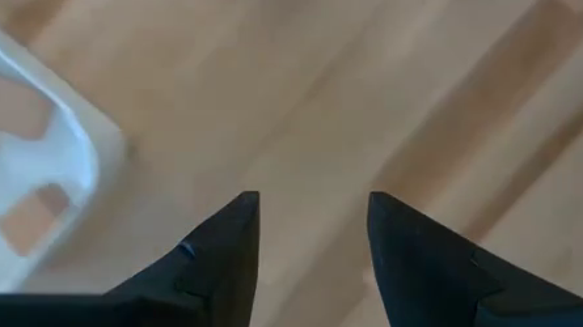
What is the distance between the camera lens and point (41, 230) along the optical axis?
0.24 meters

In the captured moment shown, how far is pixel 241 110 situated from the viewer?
0.910 feet

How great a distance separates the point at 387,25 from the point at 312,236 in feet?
0.49

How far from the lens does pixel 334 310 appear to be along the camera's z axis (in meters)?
0.30

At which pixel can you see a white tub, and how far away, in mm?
[84,136], 205 mm

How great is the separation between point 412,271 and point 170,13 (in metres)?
0.24

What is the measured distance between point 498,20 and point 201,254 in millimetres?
283

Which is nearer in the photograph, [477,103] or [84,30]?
[84,30]

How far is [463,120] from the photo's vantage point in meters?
0.29

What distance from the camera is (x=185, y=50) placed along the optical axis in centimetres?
27.1

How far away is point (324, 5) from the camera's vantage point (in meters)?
0.27

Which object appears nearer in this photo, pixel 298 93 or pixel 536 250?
pixel 298 93

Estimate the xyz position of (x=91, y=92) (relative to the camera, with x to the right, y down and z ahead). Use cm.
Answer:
(-13.1, -4.7, 27.0)

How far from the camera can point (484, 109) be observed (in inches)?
11.33

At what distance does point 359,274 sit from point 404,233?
22.0 cm

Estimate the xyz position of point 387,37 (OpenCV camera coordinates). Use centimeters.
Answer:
(6.3, -8.4, 27.8)

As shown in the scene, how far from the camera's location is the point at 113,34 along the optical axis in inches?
10.49
